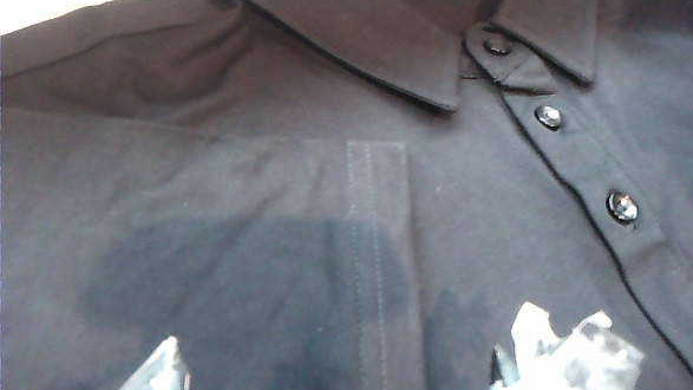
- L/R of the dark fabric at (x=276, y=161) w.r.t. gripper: left
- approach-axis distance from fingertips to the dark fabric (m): 0.086
